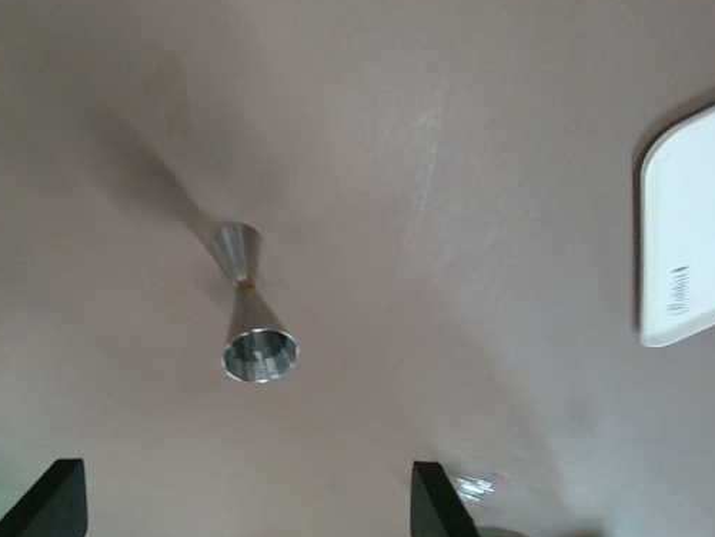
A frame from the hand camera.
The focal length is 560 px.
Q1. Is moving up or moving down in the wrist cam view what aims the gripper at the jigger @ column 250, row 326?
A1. Up.

